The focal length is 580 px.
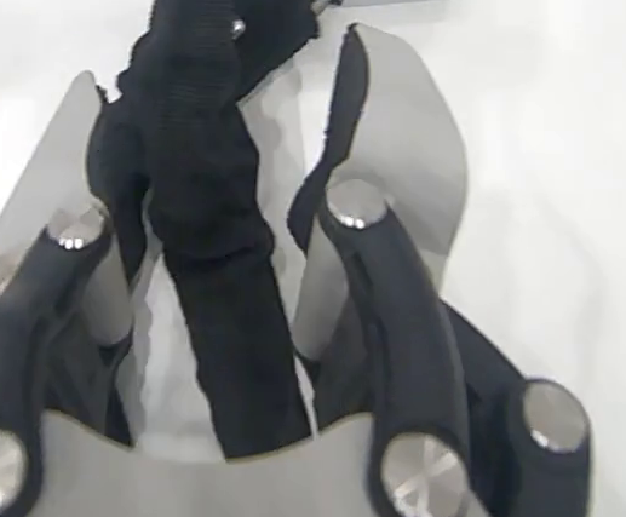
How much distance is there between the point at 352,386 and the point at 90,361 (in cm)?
3.5

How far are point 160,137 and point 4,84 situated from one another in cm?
9.2

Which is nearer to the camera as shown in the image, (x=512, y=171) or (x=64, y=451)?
(x=64, y=451)

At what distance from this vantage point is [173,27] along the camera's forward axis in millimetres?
108

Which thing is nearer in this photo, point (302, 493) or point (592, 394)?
point (302, 493)

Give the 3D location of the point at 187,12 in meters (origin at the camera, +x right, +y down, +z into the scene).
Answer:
(-0.024, -0.048, 0.107)

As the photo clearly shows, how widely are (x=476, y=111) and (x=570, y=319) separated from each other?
0.065 metres

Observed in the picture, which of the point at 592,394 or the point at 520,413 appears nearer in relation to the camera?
the point at 520,413

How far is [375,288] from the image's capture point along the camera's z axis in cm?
7.6

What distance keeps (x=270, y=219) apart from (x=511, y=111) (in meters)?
0.077

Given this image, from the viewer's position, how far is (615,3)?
6.72 inches

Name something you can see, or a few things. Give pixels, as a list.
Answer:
- black fabric-covered cable (216, 55)

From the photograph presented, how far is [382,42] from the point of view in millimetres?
101

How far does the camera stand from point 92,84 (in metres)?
0.110

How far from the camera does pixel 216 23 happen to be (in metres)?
0.109

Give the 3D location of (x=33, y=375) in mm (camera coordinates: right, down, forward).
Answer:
(-32, 14, 68)

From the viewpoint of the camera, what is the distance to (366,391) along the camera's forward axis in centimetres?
7.3

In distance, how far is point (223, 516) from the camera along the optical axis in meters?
0.063
